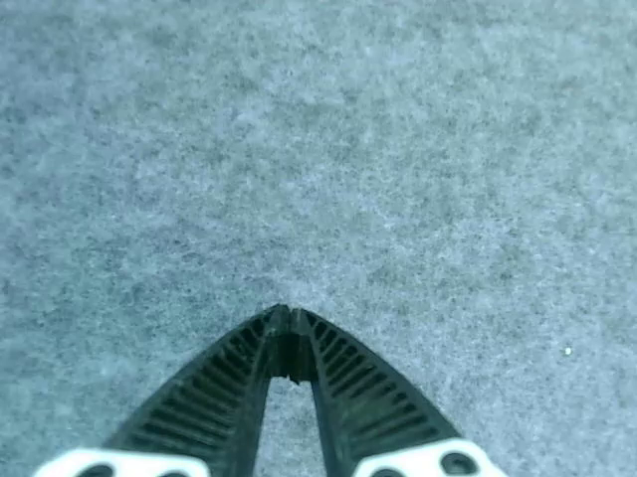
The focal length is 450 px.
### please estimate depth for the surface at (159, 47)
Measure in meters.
0.15 meters

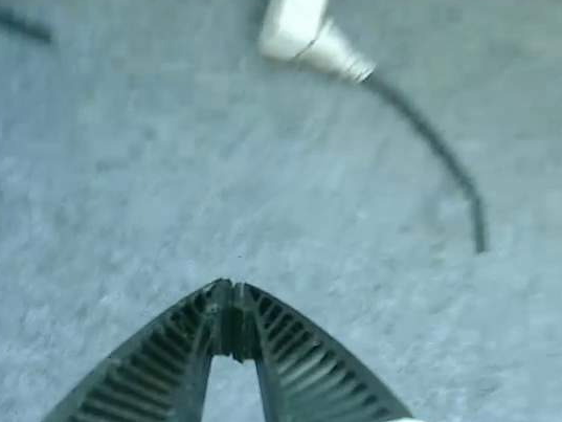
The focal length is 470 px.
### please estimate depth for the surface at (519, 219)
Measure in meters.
0.28 meters

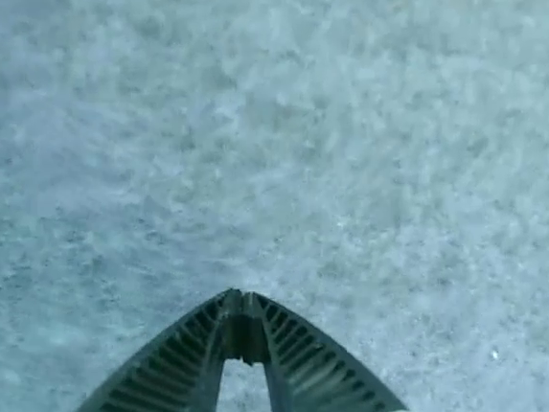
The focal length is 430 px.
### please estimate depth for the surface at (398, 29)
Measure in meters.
0.16 meters

